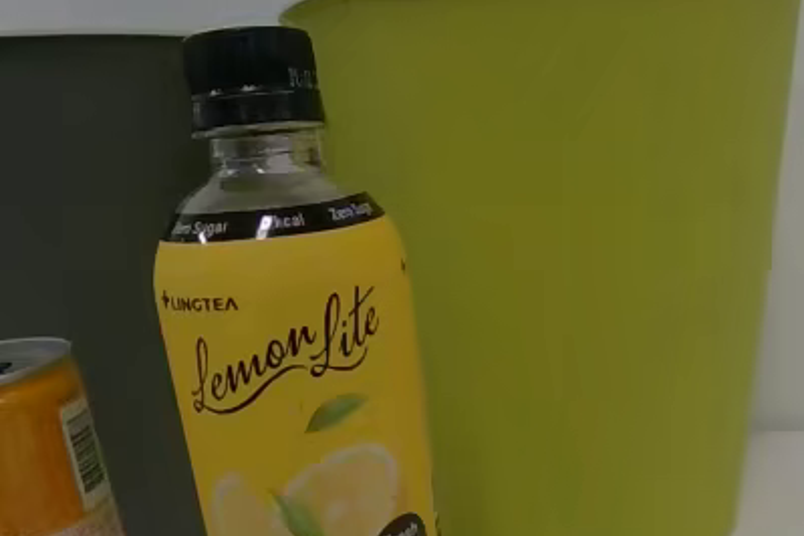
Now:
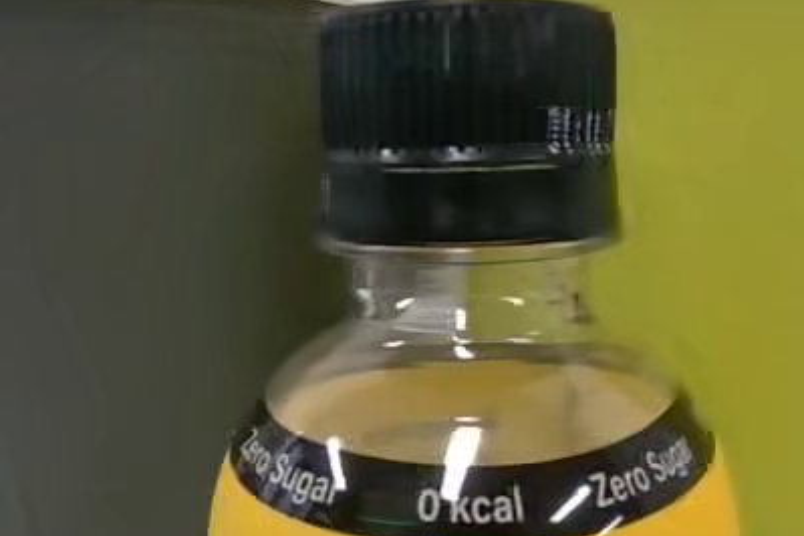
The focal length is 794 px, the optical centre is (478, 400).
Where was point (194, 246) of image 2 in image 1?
[147, 202]
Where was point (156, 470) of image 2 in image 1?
[132, 360]
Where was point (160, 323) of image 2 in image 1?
[128, 254]
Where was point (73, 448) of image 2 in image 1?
[75, 345]
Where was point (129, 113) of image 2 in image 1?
[100, 115]
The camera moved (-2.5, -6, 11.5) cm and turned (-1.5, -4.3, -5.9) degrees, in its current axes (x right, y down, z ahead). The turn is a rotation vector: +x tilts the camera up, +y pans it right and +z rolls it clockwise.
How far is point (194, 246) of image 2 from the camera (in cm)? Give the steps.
Match in image 1: (147, 202)
Lens distortion: small
With the camera's turn undone = (147, 202) rotated by (1.5, 4.3, 5.9) degrees = (235, 156)
Disparity in y = 156 - 246 = -90 px
Pixels from centre = 156 - 400 = -244 px
Depth = (focal length · move down - pixels from centre · move ahead) / disparity = (794 · (-6) - (-244) · 11.5) / (-90) = (-4764 - (-2806)) / (-90) = -1958 / (-90) = 21.8 cm
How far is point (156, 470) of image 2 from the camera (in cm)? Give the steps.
Match in image 1: (132, 360)
Lens distortion: small
With the camera's turn undone = (132, 360) rotated by (1.5, 4.3, 5.9) degrees = (207, 309)
Disparity in y = 309 - 470 = -161 px
Pixels from centre = 309 - 400 = -91 px
Depth = (focal length · move down - pixels from centre · move ahead) / disparity = (794 · (-6) - (-91) · 11.5) / (-161) = (-4764 - (-1046.5)) / (-161) = -3717.5 / (-161) = 23.1 cm
